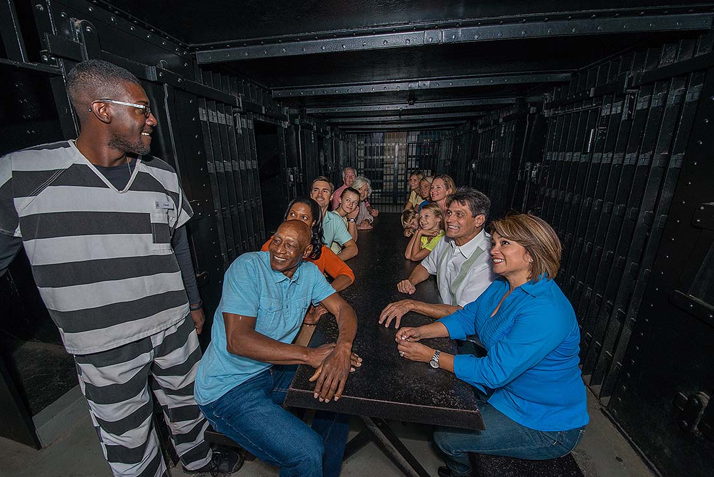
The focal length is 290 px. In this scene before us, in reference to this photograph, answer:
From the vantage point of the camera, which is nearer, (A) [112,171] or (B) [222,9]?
(A) [112,171]

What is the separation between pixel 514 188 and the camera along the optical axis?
5.41 metres

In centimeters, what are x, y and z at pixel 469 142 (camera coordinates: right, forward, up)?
(336, 901, 291)

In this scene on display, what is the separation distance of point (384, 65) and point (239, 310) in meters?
3.52

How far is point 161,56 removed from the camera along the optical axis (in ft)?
8.48

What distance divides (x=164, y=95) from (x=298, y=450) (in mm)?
3041

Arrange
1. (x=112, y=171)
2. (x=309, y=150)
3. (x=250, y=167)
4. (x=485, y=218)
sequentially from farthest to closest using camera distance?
(x=309, y=150), (x=250, y=167), (x=485, y=218), (x=112, y=171)

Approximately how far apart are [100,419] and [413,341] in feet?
6.24

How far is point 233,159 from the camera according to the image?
3.73 m

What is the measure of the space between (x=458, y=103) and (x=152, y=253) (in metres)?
5.97

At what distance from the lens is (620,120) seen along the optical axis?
3198mm

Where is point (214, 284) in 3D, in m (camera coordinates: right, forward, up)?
(-1.68, 3.31, -0.54)

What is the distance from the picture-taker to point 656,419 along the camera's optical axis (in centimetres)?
253

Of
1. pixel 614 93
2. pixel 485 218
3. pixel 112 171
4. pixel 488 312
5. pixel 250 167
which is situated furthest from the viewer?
pixel 250 167

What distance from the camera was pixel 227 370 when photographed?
1809 millimetres

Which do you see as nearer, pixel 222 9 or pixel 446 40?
pixel 222 9

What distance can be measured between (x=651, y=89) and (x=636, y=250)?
4.94ft

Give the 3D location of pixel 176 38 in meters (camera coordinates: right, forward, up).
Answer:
(-1.71, 2.68, 1.89)

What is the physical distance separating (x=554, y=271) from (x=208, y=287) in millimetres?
3215

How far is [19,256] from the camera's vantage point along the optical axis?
346 cm

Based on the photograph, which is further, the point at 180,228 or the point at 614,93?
the point at 614,93

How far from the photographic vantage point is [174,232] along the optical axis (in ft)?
6.59

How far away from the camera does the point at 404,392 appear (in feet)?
4.61
